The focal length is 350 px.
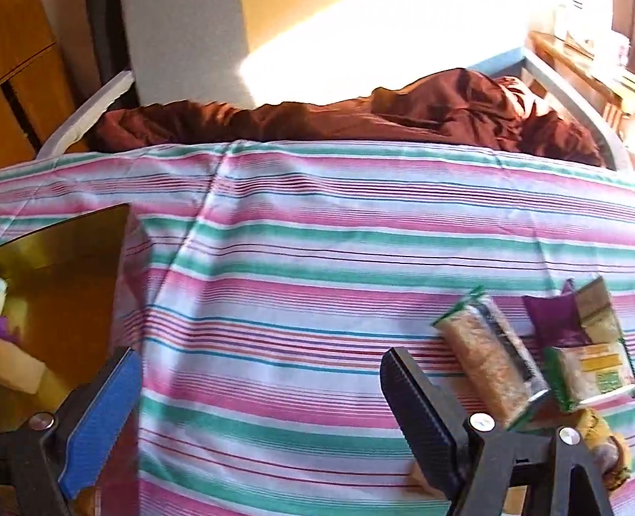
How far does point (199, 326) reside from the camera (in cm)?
26.6

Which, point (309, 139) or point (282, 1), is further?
point (282, 1)

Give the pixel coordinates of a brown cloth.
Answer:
(382, 118)

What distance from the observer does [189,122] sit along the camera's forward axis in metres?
0.507

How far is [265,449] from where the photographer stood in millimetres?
198

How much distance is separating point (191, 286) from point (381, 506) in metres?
0.234

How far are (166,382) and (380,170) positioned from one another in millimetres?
302

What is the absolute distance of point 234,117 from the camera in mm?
459

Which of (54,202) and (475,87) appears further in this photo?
(475,87)

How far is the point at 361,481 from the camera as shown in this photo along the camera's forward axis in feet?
0.604

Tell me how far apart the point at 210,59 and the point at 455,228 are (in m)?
0.815

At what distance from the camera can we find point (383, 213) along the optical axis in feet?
1.093

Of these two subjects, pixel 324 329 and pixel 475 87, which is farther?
pixel 475 87

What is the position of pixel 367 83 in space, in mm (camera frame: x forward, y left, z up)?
(823, -145, 454)

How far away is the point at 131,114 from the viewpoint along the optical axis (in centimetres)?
51.8

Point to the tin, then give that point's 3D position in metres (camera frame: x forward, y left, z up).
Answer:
(64,276), at (0.301, 0.271, -0.021)

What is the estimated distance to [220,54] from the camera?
0.787 m

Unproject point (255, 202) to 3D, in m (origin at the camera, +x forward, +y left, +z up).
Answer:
(0.349, 0.063, 0.058)

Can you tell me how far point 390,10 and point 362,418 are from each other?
0.870 m
